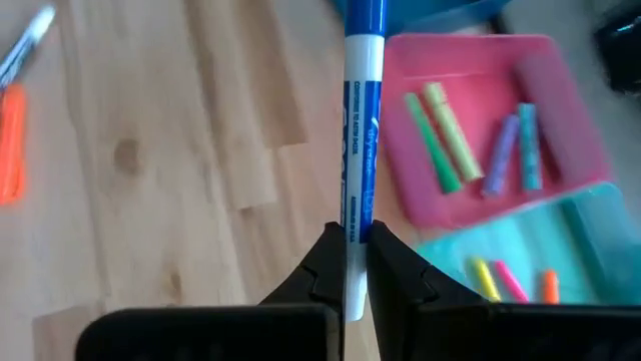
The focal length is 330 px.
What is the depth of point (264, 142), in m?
0.289
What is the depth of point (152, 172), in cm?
24.8
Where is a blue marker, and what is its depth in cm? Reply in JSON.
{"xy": [373, 26], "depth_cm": 8.1}
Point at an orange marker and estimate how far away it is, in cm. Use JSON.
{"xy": [14, 96], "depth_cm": 22.1}
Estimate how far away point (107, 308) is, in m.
0.218
